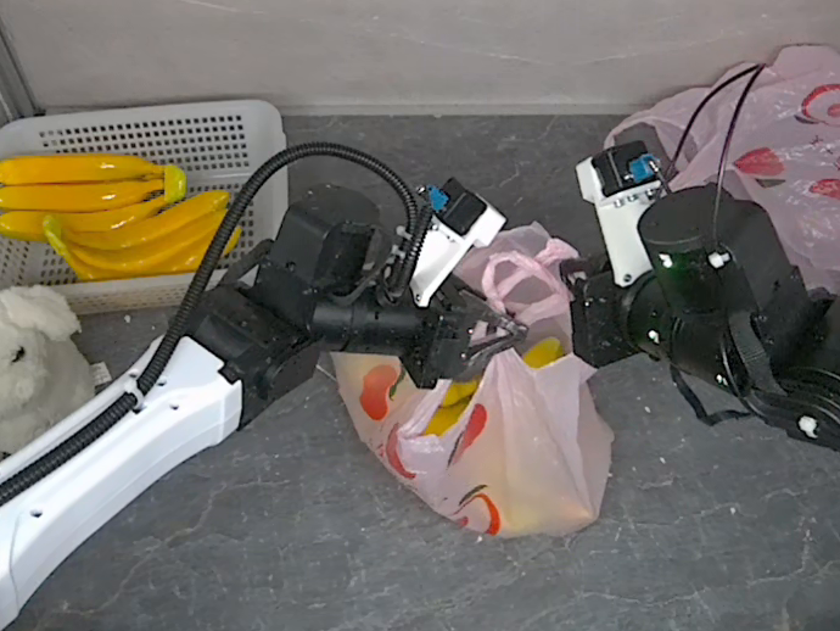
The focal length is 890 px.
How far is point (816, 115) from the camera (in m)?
1.09
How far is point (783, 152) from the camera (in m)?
1.08
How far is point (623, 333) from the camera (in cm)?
60.0
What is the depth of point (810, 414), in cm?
46.0
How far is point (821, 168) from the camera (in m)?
1.07
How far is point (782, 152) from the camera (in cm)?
108.5
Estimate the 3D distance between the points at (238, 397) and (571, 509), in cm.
38.1
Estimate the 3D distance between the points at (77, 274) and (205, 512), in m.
0.30
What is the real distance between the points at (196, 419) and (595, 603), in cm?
50.2
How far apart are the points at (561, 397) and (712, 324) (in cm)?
23.2
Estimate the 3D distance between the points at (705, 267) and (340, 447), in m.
0.55
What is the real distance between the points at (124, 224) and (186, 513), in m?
0.35
